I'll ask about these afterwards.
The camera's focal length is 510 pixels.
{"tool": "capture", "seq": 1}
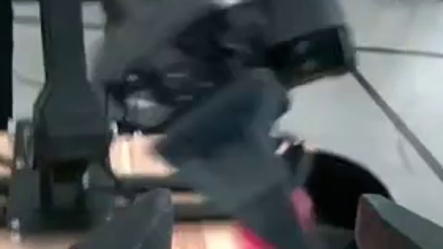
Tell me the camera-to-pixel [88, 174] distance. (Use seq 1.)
65.5 centimeters
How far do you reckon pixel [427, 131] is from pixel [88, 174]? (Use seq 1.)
240.6 centimeters
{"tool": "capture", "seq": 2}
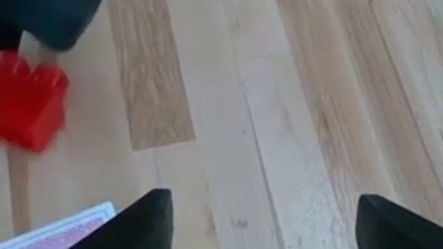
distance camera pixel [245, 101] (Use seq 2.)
38.6 centimeters
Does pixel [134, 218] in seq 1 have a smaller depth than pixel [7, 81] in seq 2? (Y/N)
Y
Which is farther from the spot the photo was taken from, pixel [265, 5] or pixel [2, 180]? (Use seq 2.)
Pixel [265, 5]
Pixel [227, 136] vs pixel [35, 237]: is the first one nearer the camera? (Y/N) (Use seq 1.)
Y
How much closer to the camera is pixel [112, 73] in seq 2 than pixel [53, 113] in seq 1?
13.9 centimeters
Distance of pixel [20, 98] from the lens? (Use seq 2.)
34.3 centimeters
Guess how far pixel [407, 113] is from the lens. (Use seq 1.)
281.7 centimeters
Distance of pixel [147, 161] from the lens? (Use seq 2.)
36.5 centimeters
